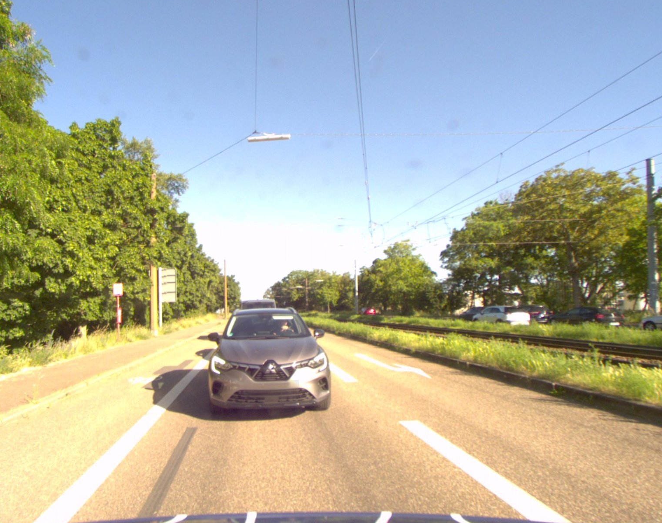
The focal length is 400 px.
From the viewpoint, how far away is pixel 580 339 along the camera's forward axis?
18.0 meters

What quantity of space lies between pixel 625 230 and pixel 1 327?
4495 cm

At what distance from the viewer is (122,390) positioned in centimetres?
788

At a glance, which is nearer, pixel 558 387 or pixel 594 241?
pixel 558 387

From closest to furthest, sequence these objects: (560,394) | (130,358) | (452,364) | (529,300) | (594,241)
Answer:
(560,394) < (452,364) < (130,358) < (594,241) < (529,300)

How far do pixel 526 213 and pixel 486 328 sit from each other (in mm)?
20459

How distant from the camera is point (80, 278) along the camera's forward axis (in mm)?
10866

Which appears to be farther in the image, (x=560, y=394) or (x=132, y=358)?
(x=132, y=358)

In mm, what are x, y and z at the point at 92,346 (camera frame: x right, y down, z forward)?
(-9785, 3418, 14467)

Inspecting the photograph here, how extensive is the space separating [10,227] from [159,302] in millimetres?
23355

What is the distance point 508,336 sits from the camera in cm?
2155

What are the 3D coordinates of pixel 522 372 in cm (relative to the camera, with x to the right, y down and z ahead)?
(360, 222, 841)

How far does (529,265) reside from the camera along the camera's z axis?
51178mm

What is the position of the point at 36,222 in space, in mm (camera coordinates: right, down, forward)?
(-5887, -824, 7101)

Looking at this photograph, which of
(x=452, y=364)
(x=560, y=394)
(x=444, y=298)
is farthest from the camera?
(x=444, y=298)

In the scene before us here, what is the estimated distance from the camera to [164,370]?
1061 centimetres

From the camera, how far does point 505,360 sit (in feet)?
28.9

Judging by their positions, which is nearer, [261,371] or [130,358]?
[261,371]

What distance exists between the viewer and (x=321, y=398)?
536 centimetres

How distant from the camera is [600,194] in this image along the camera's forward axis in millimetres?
34284

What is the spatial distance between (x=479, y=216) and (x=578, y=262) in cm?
1341

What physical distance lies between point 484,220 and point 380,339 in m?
36.1

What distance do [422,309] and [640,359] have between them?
5965 cm
